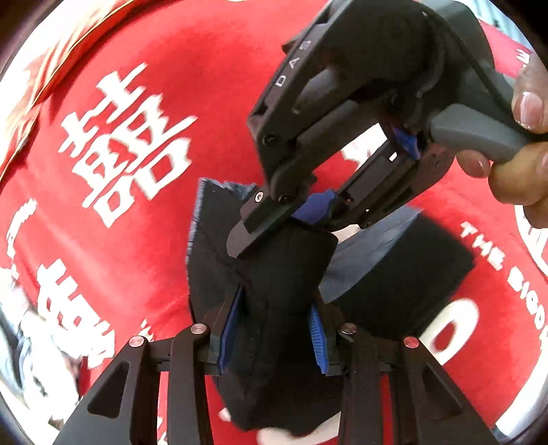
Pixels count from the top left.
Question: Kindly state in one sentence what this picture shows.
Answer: The picture shows two black gripping devices manipulating a dark piece of clothing over a red cloth with white lettering.

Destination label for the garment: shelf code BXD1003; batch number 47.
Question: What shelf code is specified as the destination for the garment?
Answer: BXD1003

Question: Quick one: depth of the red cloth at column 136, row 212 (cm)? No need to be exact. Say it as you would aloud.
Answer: twenty-nine centimetres

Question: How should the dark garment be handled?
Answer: It should be gripped gently by its fabric edge and lifted slowly to avoid stretching it.

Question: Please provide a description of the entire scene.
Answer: A dark garment with a grey-blue section is being handled above a bright red cloth printed with large white characters. Black gripper jaws reach in from the bottom of the view, while a second black gripping device, held by a person's hand, extends from the upper right.

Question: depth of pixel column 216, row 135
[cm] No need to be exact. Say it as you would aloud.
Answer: twenty-eight centimetres

